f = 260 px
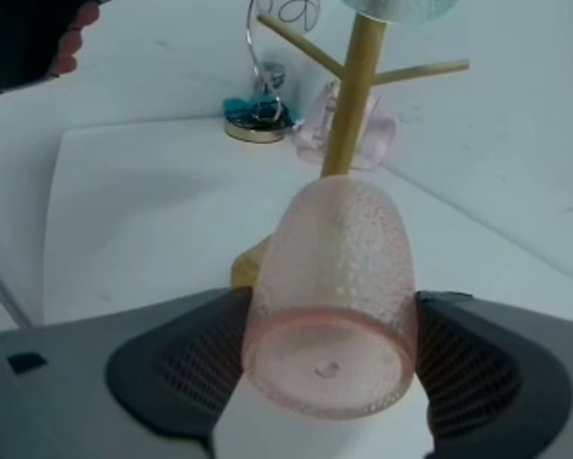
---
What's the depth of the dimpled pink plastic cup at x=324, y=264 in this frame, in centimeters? 9 cm
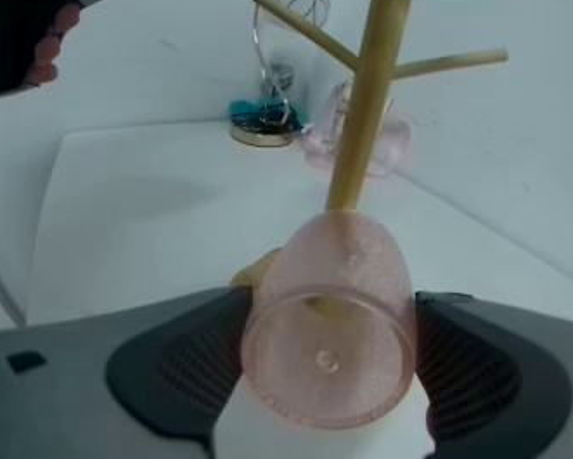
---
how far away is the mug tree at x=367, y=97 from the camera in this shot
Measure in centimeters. 12 cm
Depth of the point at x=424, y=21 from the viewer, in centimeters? 34 cm
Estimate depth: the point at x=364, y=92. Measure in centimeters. 12 cm
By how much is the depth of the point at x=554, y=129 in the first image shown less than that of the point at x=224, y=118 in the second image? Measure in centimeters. 36 cm
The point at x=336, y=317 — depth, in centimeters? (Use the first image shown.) 8 cm
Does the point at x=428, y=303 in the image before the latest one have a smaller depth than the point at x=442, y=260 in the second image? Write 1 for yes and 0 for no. 1
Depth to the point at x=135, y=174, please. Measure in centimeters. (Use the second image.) 39 cm
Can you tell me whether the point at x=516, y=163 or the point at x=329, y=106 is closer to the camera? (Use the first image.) the point at x=516, y=163
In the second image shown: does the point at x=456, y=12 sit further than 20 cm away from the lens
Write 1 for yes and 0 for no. 1
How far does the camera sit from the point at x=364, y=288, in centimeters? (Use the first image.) 8 cm
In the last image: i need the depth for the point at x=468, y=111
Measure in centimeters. 35 cm
